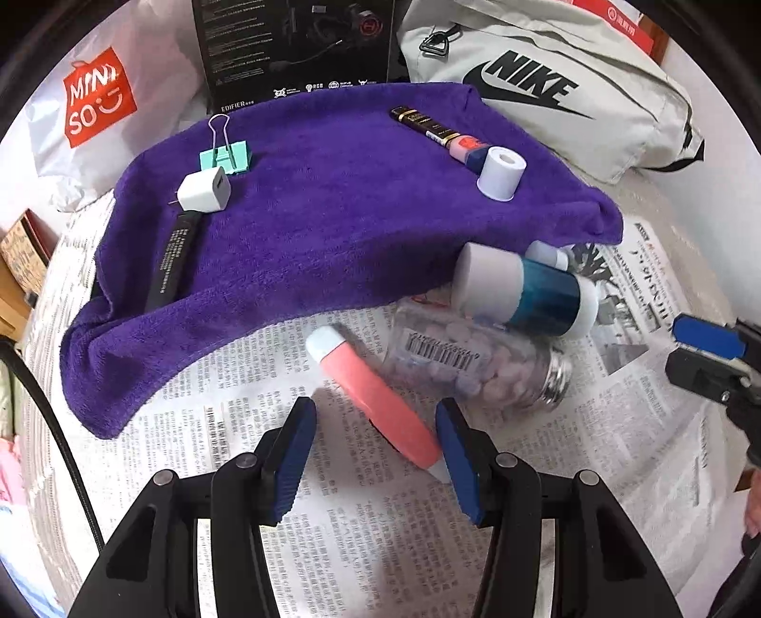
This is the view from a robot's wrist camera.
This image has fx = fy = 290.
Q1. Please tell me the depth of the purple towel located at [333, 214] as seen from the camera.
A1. Roughly 6.6 in

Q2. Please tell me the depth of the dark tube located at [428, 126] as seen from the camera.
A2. Roughly 8.3 in

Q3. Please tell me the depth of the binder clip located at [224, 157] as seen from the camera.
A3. Roughly 7.0 in

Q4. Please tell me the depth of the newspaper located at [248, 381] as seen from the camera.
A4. Roughly 5.1 in

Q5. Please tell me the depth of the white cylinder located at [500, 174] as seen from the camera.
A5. Roughly 6.6 in

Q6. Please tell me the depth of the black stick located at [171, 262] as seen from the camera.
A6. Roughly 5.5 in

